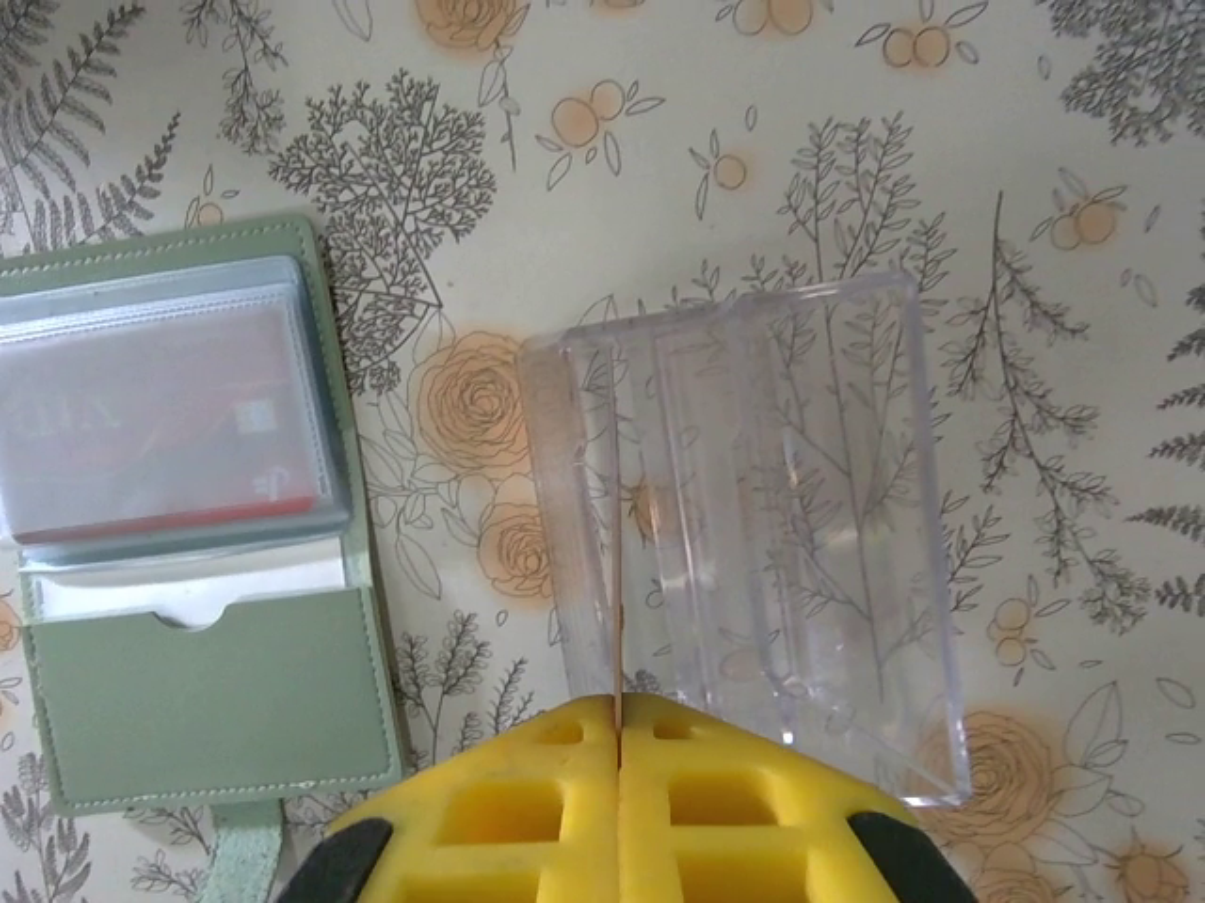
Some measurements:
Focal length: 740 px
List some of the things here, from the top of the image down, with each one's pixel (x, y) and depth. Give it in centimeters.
1. clear plastic tray: [185, 411]; 19.1 cm
2. clear plastic tray: [761, 467]; 19.8 cm
3. green card wallet: [183, 505]; 19.4 cm

